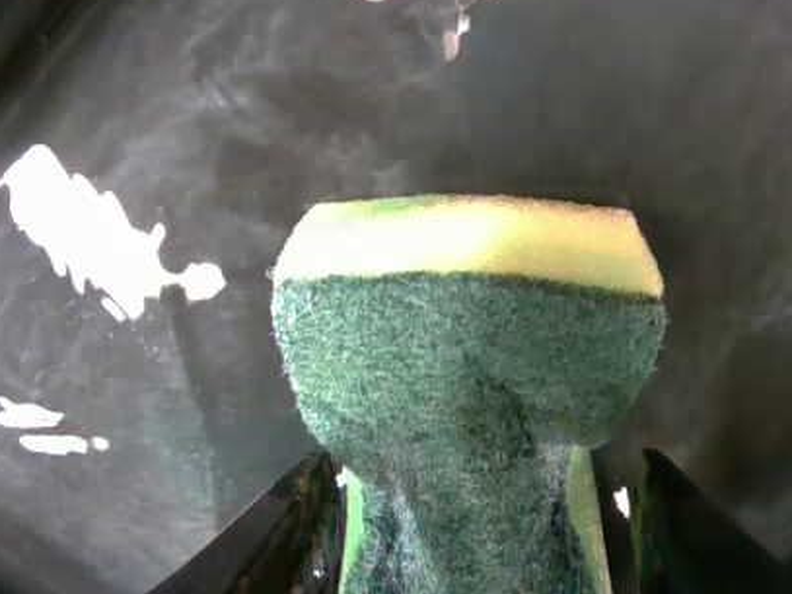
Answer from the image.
Report the depth value at the green sponge located at (471, 320). Give it in inches. No need to be exact. Just the number.
3
